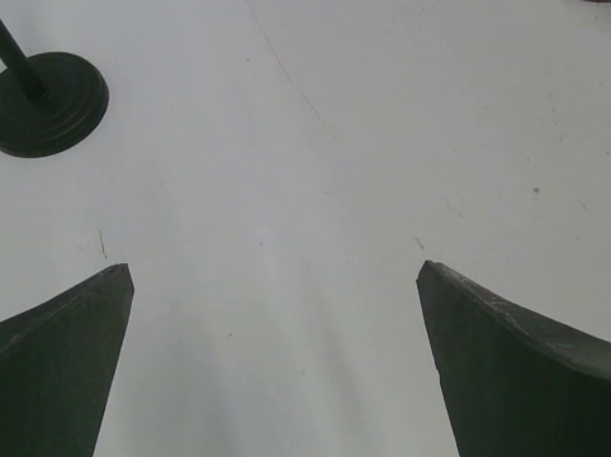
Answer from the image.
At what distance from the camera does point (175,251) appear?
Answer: 14.6 inches.
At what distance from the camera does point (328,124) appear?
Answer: 16.6 inches.
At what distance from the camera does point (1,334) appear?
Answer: 3.6 inches.
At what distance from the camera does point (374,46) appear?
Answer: 18.3 inches.
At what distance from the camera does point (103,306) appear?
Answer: 4.9 inches.
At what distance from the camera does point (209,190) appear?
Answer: 15.5 inches.
